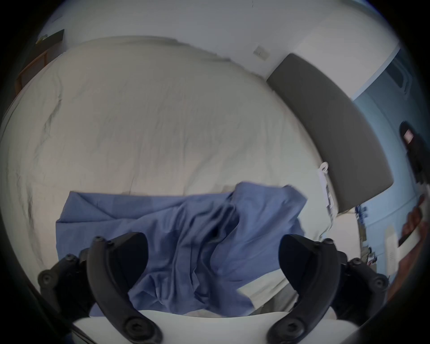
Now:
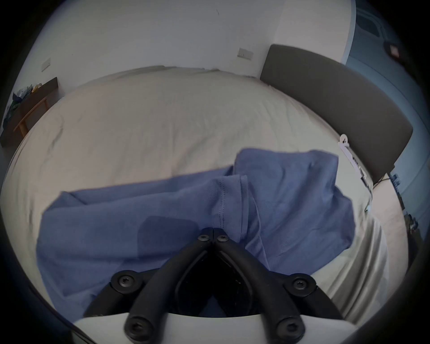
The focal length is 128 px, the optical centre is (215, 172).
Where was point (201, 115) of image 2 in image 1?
[209, 123]
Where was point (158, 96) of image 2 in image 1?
[168, 82]
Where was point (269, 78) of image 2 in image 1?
[275, 83]
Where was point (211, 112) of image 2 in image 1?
[218, 121]
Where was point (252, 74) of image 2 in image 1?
[260, 74]
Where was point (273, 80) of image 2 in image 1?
[278, 88]
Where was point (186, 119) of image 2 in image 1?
[195, 125]
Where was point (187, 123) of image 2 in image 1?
[196, 130]
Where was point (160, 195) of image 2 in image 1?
[175, 212]
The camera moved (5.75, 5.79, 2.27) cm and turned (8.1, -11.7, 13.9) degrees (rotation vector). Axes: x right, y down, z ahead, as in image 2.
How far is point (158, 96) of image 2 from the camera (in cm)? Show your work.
Same point in image 1: (168, 82)
Lens distortion: too large to triangulate
Estimated depth ≈ 33.5 cm
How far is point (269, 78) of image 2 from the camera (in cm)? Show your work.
Same point in image 1: (275, 83)
Lens distortion: too large to triangulate
Estimated depth ≈ 102.9 cm
